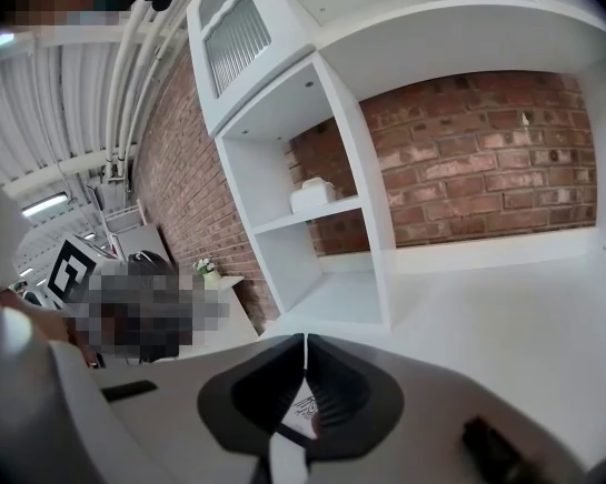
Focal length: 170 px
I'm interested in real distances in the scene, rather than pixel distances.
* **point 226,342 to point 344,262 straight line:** 88.8 centimeters
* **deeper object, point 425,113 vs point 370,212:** point 425,113
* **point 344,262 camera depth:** 55.1 centimeters
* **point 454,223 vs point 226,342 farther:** point 226,342
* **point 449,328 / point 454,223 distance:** 33.4 centimeters
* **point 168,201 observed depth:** 140.2 centimeters
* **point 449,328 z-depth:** 22.4 centimeters
